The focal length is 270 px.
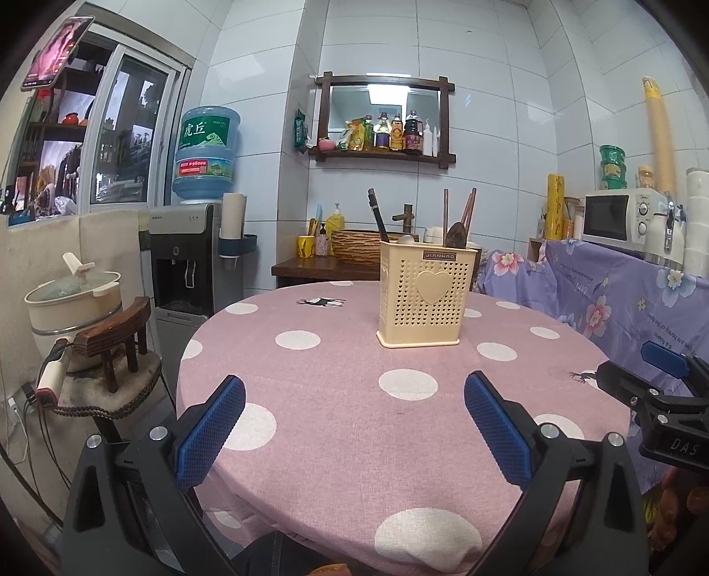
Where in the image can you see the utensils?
(456,222)

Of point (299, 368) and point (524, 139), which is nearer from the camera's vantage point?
point (299, 368)

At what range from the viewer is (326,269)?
1.041 meters

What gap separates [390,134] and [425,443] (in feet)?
4.570

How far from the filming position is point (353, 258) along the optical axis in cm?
108.1

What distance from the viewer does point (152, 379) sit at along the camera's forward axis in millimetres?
448

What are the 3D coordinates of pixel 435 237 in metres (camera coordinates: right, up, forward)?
(0.295, 0.222, 0.957)

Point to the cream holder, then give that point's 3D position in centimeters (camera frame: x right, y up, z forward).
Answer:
(424, 296), at (10.1, 0.1, 38.9)

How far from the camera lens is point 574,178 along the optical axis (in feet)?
3.346

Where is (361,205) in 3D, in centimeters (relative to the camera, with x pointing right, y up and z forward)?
(3.3, 49.1, 140.3)

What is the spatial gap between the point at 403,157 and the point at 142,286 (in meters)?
1.355

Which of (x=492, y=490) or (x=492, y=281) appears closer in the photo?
(x=492, y=490)

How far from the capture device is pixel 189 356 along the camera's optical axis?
12.90 inches

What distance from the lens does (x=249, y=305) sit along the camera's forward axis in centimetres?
56.1

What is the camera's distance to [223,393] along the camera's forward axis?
3.47 inches

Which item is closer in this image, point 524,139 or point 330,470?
point 330,470

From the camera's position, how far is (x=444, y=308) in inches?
15.80

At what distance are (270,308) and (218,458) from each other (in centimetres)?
40.2

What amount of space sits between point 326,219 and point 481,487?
4.693ft
